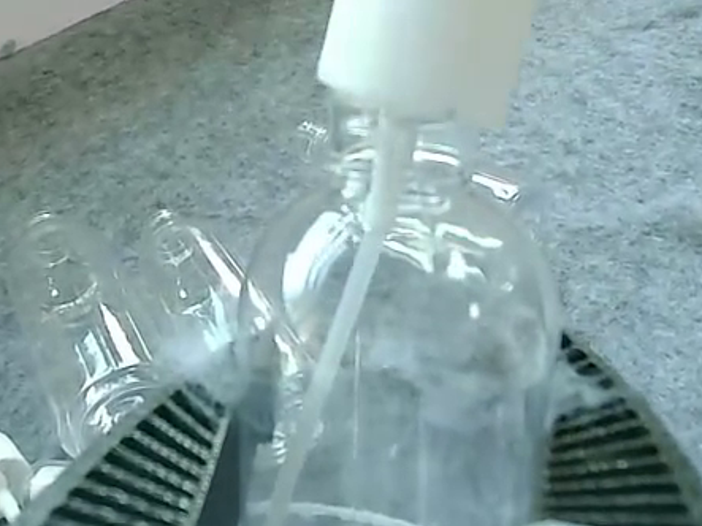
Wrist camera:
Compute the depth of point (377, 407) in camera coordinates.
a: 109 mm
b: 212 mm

a: 109 mm

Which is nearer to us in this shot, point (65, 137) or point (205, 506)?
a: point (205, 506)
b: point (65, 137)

a: point (205, 506)

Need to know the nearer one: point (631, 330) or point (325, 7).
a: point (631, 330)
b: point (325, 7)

a: point (631, 330)

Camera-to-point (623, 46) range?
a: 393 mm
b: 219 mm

a: 393 mm

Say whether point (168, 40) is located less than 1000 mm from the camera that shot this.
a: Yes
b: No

a: Yes

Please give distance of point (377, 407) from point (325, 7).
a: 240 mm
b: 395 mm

b: 395 mm

